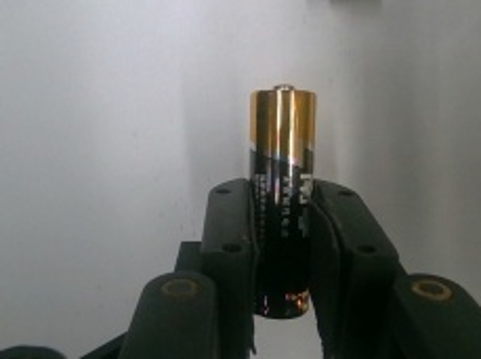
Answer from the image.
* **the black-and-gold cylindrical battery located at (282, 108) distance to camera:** 4in
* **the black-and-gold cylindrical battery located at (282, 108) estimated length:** 2in
